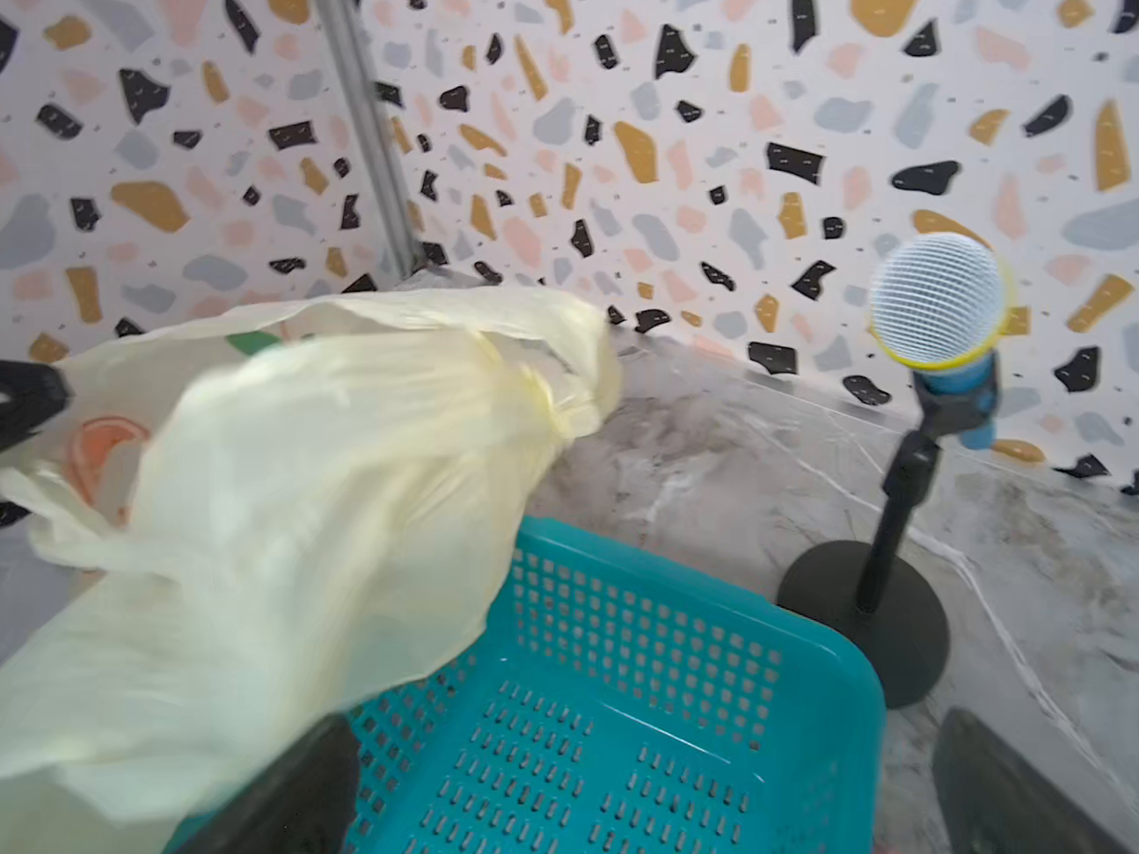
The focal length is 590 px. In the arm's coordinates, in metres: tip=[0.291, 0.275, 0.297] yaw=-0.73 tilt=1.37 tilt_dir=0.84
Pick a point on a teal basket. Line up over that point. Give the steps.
Teal basket: at (621, 777)
Where the gripper would land: below the picture
Error right in the picture ≈ -0.014 m
Error up in the picture ≈ 0.101 m
Picture right, in the arm's axes = (cos(yaw), sin(yaw)) = (cos(-0.73), sin(-0.73)) = (0.745, -0.667)
Picture up, in the arm's axes = (-sin(yaw), cos(yaw)) = (0.667, 0.745)
Move = error right × picture right + error up × picture up = -0.014 × (0.745, -0.667) + 0.101 × (0.667, 0.745) = (0.057, 0.085) m
Goal = tip + move = (0.291, 0.275) + (0.057, 0.085) = (0.348, 0.360) m
Distance to move = √(0.057² + 0.085²) = 0.102 m
Already lined up (within 0.02 m)? 0.102 ≥ 0.02, so no
